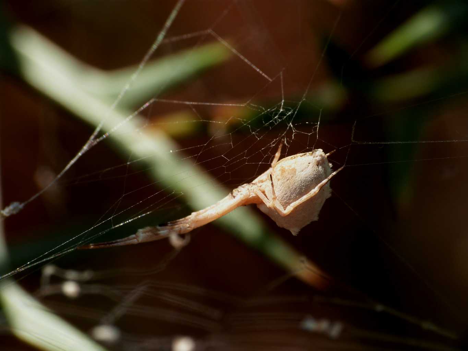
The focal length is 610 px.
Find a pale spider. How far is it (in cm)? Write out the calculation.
Position in the image: (266, 191)
Edge pixels: (79, 247), (341, 169)
Size in pixels = √((341 - 79)² + (247 - 169)²) = 273 px
Real size ≈ 1.2 cm
Depth = focal length · real size / size in pixels = 610 · 1.2 / 273 = 2.7 cm
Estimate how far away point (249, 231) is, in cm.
3.3
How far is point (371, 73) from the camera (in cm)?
3.3
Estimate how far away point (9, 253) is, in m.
0.034
